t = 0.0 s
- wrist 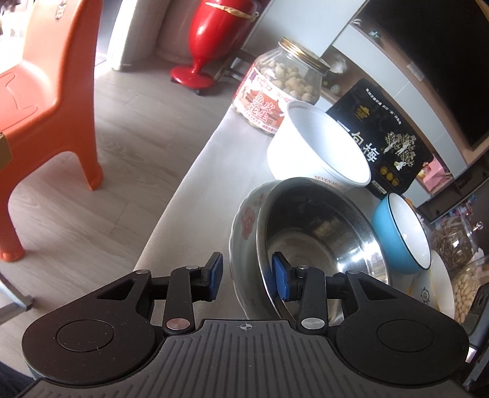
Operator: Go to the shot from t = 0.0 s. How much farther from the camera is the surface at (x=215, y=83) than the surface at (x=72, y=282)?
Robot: 80.4 cm
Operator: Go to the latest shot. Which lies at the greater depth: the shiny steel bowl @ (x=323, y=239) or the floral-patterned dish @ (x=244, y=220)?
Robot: The shiny steel bowl
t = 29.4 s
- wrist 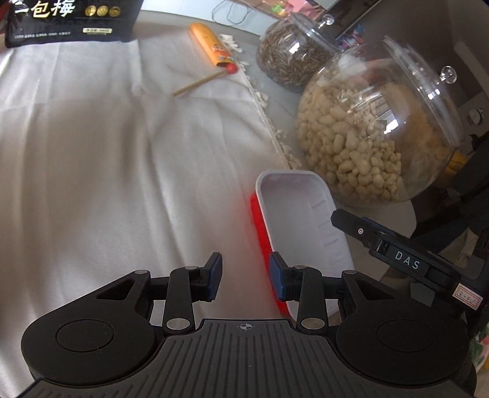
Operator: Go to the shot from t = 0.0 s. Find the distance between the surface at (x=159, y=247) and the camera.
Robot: 17.8 cm
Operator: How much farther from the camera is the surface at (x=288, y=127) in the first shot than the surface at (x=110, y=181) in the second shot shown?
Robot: 5.7 cm
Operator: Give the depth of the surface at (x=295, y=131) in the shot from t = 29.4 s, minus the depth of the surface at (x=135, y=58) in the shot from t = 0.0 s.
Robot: -62.6 cm
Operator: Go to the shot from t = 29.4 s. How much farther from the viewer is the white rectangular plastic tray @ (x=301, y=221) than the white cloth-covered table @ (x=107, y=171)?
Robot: 11.1 cm
